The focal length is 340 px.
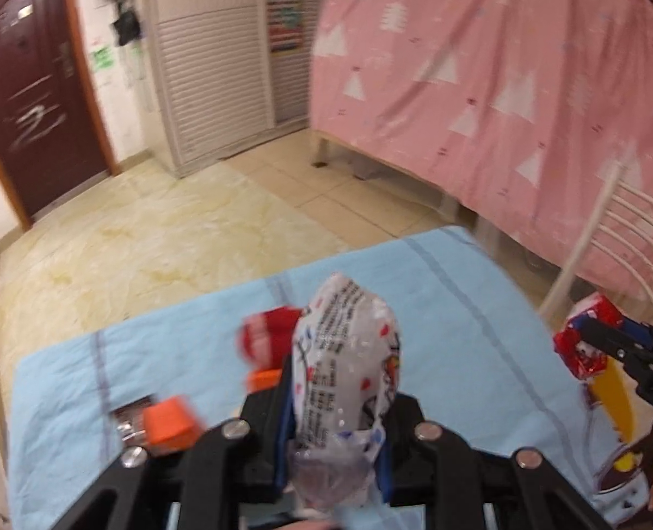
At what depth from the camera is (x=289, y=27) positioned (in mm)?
1909

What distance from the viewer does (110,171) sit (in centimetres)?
210.3

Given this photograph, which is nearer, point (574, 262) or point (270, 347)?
point (270, 347)

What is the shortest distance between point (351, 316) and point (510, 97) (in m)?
1.40

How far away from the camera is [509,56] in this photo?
0.99 m

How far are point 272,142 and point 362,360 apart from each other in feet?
8.04

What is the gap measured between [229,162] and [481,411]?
2.19 m

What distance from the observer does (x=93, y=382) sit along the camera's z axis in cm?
25.3

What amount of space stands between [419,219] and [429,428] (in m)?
1.66

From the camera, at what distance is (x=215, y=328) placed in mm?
305

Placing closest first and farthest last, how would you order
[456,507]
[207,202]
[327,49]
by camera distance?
[456,507] < [327,49] < [207,202]

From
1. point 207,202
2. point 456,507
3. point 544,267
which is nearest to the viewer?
point 456,507

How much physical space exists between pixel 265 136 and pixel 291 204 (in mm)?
851

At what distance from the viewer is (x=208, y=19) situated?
4.871ft

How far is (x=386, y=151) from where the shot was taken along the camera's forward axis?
1.57 metres

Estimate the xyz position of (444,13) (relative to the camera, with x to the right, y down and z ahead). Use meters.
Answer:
(0.486, -1.074, 1.053)

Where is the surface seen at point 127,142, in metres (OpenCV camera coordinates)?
(-1.502, -0.953, 2.099)

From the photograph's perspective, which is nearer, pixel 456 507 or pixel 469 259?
pixel 456 507

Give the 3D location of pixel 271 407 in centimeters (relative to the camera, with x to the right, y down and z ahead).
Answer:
(-1.5, 4.0, 8.7)

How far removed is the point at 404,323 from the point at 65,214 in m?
2.47

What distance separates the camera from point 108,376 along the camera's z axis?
26.0 cm

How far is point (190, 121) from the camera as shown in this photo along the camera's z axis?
1825 millimetres

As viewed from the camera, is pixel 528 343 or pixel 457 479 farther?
pixel 528 343
